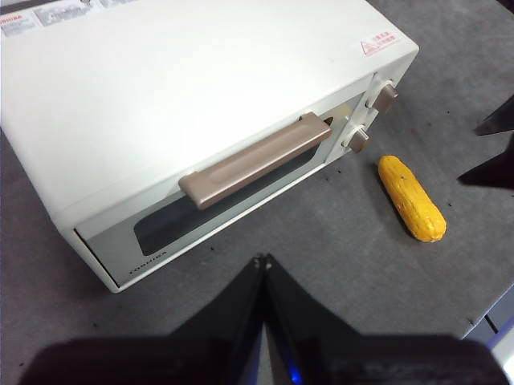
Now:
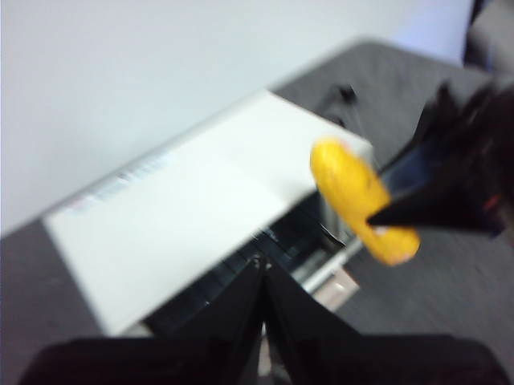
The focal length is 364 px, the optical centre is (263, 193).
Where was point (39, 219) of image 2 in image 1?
out of view
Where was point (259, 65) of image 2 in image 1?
out of view
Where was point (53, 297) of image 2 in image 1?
out of view
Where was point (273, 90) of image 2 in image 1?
out of view
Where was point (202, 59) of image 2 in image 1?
out of view
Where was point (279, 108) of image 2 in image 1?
out of view
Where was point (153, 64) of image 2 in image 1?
out of view
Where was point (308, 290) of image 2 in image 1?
[281, 196]
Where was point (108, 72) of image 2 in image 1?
out of view
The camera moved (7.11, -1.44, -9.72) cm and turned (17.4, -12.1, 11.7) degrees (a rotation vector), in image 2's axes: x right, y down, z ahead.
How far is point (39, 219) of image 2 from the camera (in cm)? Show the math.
Match in image 1: out of view, so can't triangulate
Depth ≈ 76.5 cm
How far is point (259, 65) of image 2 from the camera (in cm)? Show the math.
Match in image 1: out of view, so can't triangulate
Depth ≈ 87.5 cm
